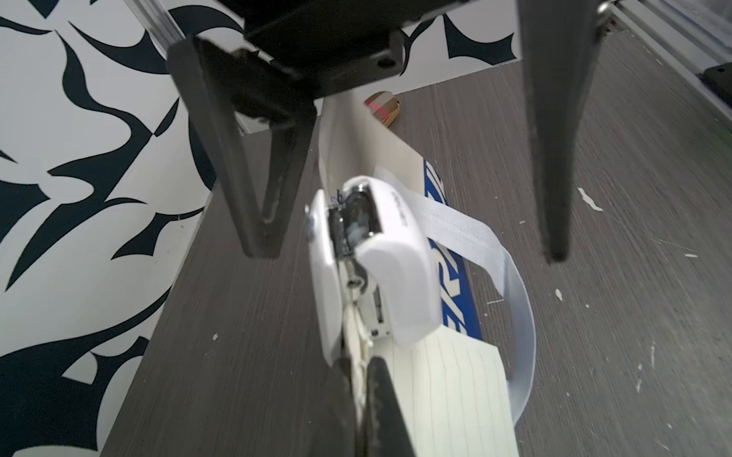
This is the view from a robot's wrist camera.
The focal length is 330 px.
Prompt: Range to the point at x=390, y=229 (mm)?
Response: I'd estimate 82 millimetres.

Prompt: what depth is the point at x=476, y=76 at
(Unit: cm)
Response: Depth: 55.2 centimetres.

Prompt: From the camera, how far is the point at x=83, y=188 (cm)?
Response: That's 41.5 centimetres.

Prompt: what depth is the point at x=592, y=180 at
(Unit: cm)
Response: Looks like 38.4 centimetres.

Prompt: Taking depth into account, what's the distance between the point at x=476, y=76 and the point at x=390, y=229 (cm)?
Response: Around 56.0 centimetres.

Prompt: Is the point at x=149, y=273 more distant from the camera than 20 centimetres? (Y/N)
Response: Y

